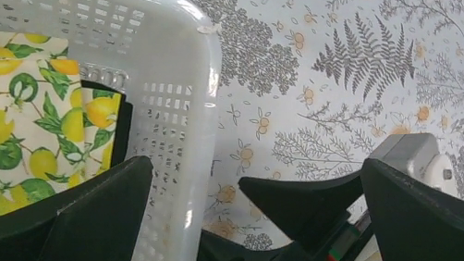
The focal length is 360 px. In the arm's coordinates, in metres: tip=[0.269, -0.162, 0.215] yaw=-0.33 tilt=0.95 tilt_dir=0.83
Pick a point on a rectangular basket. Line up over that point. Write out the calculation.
Rectangular basket: pixel (138, 43)
Where the gripper would land: (191, 148)
Gap right in the image ≈ -0.022 m
Gap up in the image ≈ 0.070 m
Image right, in the arm's axes = (cos(yaw), sin(yaw)) = (cos(-0.33), sin(-0.33)) = (0.946, -0.324)
Image up, in the arm's axes = (-sin(yaw), cos(yaw)) = (0.324, 0.946)
Move = gap right × image right + gap up × image up = -0.022 × (0.946, -0.324) + 0.070 × (0.324, 0.946) = (0.002, 0.073) m
Target = tip + move = (0.269, -0.162) + (0.002, 0.073) = (0.271, -0.089) m
Length of the move = √(0.002² + 0.073²) = 0.073 m
Lined up before the move (within 0.02 m)? 0.073 ≥ 0.02, so no
